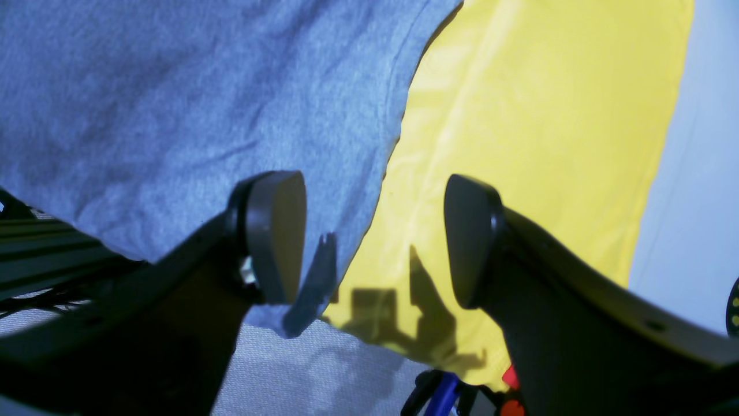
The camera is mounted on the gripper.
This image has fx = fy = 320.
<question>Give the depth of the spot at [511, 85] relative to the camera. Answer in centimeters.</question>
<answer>29</answer>
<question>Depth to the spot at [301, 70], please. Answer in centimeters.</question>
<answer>24</answer>
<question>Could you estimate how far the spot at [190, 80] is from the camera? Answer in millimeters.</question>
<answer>233</answer>
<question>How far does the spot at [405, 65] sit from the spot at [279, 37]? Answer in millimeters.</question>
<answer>98</answer>
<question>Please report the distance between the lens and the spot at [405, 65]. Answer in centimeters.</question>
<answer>23</answer>
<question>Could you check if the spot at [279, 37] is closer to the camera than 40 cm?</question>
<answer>Yep</answer>
